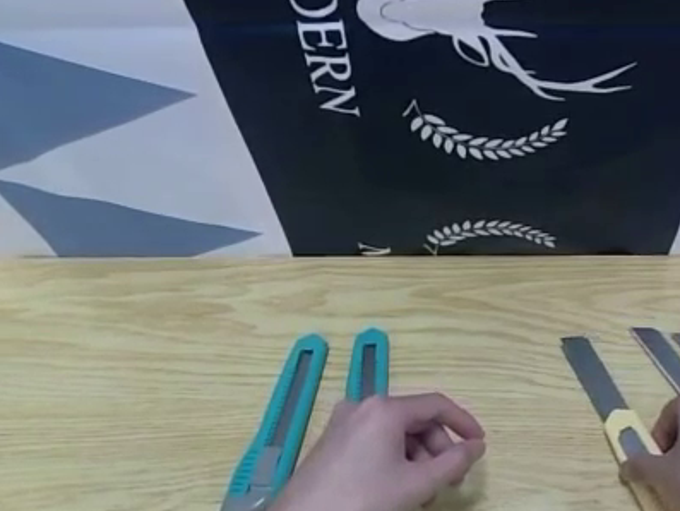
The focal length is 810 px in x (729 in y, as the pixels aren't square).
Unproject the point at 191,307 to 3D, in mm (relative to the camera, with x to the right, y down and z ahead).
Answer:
(-109, 46, 653)

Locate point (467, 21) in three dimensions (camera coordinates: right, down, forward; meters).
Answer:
(0.071, -0.142, 0.458)

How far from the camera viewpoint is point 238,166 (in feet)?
1.959

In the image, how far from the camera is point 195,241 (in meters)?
0.676

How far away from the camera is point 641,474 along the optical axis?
0.449 m

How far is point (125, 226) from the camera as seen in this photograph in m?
0.676

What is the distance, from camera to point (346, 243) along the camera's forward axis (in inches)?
25.80

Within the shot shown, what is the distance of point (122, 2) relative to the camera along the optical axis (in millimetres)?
484

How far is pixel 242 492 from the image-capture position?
51.5cm

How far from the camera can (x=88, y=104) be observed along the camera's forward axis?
554 mm

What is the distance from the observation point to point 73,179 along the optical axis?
0.625 m
